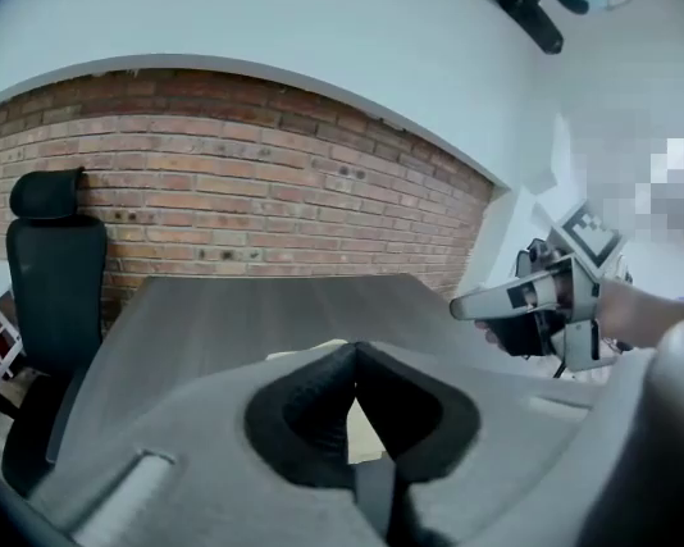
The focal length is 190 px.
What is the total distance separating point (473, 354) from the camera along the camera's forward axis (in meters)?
0.529

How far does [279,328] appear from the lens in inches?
20.54

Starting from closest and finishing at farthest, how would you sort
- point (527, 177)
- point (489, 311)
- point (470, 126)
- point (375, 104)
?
1. point (489, 311)
2. point (375, 104)
3. point (470, 126)
4. point (527, 177)

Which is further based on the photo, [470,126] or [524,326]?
[470,126]

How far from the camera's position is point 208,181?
19.73 inches

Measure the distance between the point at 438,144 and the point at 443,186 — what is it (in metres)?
0.265

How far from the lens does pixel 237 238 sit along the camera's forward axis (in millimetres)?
626

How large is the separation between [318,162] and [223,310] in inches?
22.30

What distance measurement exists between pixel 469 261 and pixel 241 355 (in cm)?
148.5

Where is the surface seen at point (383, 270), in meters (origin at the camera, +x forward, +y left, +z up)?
(0.967, -0.210, 0.011)

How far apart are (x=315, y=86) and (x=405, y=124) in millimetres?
350

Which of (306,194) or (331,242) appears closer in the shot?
(306,194)

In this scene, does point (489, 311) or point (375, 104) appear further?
point (375, 104)

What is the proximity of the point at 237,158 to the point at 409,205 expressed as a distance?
0.732m

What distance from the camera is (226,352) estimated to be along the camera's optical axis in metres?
0.408

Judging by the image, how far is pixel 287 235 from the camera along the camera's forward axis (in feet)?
2.268

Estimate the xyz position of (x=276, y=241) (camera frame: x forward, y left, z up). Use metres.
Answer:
(0.685, 0.242, 0.114)

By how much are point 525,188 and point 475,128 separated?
71.2 centimetres

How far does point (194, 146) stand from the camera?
43.3 cm

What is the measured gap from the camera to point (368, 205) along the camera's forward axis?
761 mm

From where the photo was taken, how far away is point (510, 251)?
3.803 ft

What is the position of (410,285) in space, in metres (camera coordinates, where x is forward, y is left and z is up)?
(0.924, -0.337, -0.061)

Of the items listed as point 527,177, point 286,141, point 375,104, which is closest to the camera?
point 375,104
